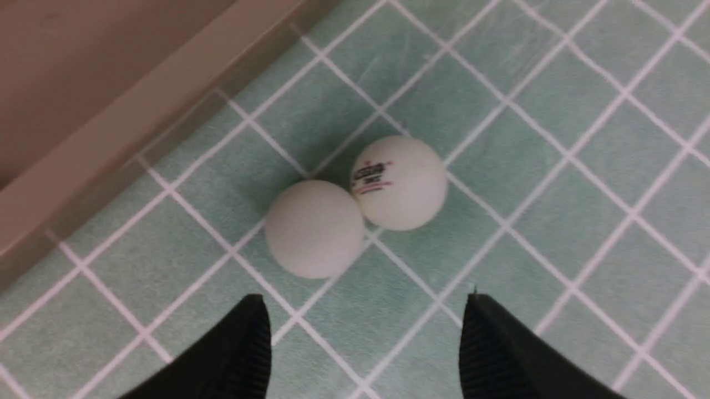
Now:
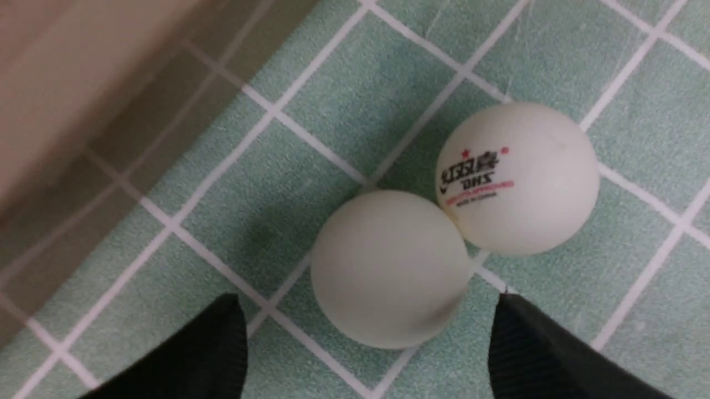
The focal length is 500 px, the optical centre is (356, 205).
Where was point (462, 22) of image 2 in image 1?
[384, 77]
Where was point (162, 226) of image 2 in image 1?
[162, 189]
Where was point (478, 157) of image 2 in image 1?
[374, 165]
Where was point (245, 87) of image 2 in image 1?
[230, 102]
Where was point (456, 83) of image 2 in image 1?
[374, 117]
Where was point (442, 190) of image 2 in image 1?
[353, 184]
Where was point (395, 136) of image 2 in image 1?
[330, 147]
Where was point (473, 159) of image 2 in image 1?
[371, 167]
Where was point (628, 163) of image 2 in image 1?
[476, 183]
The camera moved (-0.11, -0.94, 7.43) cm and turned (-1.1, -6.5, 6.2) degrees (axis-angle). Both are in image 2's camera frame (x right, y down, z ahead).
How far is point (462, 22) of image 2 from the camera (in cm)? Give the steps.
In image 1: (384, 77)
Lens distortion: small
Without the rotation = (384, 77) rotated by (1.1, 6.5, -6.2) degrees = (427, 60)
Disparity in y = 60 - 22 = 38 px
Pixels from centre = 60 - 205 = -145 px
Depth = (focal length × move down - pixels from centre × move ahead) / disparity = (500 × (-0.94) - (-145) × 7.43) / 38 = (-470 - (-1077.35)) / 38 = 607.35 / 38 = 16.0 cm
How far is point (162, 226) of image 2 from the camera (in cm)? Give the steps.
In image 1: (162, 189)
Lens distortion: small
Without the rotation = (162, 189) rotated by (1.1, 6.5, -6.2) degrees = (224, 197)
Disparity in x = 224 - 162 = 62 px
Pixels from centre = 224 - 356 = -132 px
Depth = (focal length × move right - pixels from centre × move ahead) / disparity = (500 × (-0.11) - (-132) × 7.43) / 62 = (-55 - (-980.76)) / 62 = 925.76 / 62 = 14.9 cm
